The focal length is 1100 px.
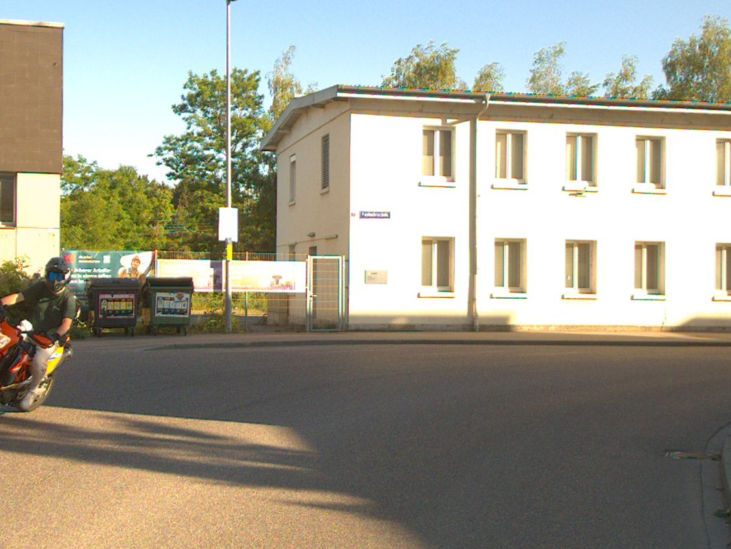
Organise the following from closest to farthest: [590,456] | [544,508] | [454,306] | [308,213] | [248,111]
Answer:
[544,508]
[590,456]
[454,306]
[308,213]
[248,111]

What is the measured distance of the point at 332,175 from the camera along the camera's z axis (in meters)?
33.4

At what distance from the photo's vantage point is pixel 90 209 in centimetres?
5228

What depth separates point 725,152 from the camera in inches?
1360

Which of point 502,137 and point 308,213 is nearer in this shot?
point 502,137

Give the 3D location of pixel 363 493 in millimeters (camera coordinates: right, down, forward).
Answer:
(-17, 1583, 8392)

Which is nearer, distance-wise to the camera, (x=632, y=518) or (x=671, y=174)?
(x=632, y=518)

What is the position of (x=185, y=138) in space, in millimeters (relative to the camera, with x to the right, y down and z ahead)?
(-10976, -7879, 66761)

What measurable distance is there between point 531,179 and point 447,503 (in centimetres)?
2533

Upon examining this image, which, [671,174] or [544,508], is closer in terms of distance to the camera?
[544,508]

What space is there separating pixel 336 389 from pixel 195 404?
3083 mm

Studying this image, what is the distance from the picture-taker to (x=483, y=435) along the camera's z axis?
11.8 meters

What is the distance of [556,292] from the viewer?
3286 centimetres

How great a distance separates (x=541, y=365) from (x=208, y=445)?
12882 millimetres

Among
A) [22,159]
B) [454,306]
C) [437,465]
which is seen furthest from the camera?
[454,306]

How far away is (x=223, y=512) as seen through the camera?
745cm

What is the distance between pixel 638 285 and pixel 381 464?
2580 centimetres

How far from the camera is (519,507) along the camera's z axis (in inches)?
319

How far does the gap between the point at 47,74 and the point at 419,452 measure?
20621mm

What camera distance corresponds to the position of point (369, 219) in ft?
103

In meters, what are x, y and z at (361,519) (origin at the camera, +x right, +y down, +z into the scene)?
(-0.03, 1.57, 7.44)

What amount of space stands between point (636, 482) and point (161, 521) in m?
4.34

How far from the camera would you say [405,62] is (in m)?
71.9
